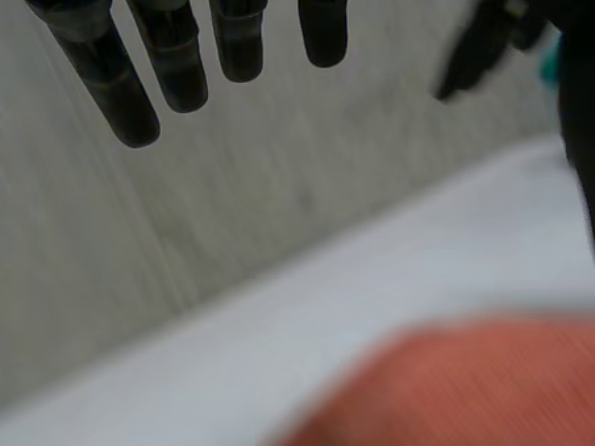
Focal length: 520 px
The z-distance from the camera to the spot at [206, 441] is 33.8 centimetres.
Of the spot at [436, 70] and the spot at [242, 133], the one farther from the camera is the spot at [436, 70].
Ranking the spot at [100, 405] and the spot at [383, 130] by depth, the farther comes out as the spot at [383, 130].
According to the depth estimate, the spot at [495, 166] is 78.5 centimetres from the camera.
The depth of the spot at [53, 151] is 59.4 centimetres.
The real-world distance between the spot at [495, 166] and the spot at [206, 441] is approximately 62.4 centimetres.
